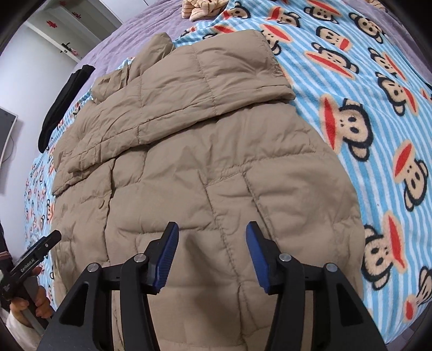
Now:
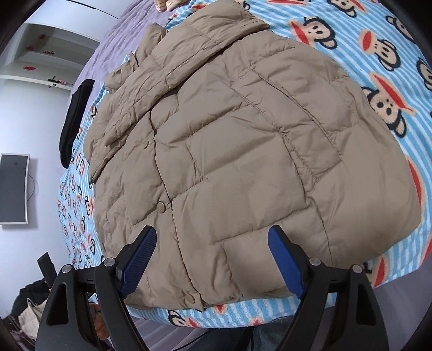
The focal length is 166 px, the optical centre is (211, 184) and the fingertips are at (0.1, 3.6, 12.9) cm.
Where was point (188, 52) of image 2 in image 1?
[174, 101]
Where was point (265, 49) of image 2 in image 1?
[275, 143]
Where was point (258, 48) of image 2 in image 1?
[265, 138]
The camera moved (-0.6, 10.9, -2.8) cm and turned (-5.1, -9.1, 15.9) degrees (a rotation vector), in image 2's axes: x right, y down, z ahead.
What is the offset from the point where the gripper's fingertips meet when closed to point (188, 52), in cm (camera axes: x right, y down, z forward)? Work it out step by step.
Match in image 1: (174, 101)
Lens distortion: too large to triangulate
Depth ~ 20.3 cm
Right of the camera ~ -3.8 cm
Down from the camera ~ -21.3 cm
Offset = (right, down, depth) - fingertips = (-3.8, -21.3, 20.3) - (0.1, 3.6, 12.9) = (-3.9, -24.9, 7.4) cm
If I closed now, would that point be between the fingertips? no
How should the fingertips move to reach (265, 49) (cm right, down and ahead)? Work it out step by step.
Match in image 1: (275, 143)
Lens distortion: too large to triangulate
Depth ~ 15.5 cm
Right of the camera ~ 7.0 cm
Down from the camera ~ -17.7 cm
Offset = (right, down, depth) - fingertips = (7.0, -17.7, 15.5) - (0.1, 3.6, 12.9) = (6.9, -21.3, 2.6) cm
If I closed now, would that point be between the fingertips? no
